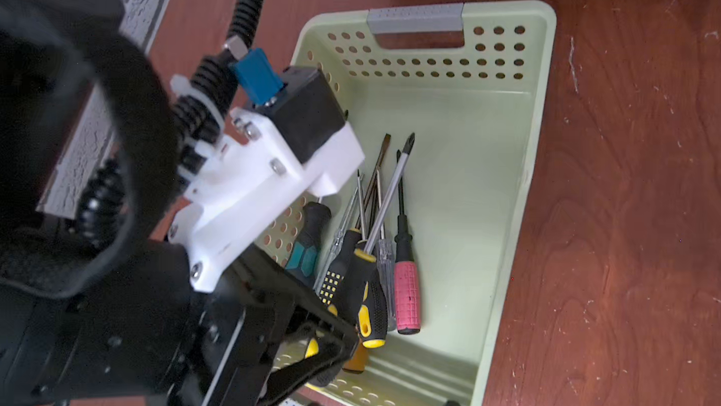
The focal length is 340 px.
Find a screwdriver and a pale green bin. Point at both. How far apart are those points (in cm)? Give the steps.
Screwdriver: at (406, 269), depth: about 28.8 cm
Pale green bin: at (466, 97), depth: about 32.0 cm
Difference across the image: about 15.9 cm
Depth difference = 32.0 - 28.8 = 3.2 cm
Distance = sqrt(difference across the image^2 + depth difference^2) = sqrt(15.9^2 + 3.2^2) = 16.2 cm
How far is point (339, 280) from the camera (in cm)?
30.1
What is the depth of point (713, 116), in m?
0.252
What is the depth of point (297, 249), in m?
0.321
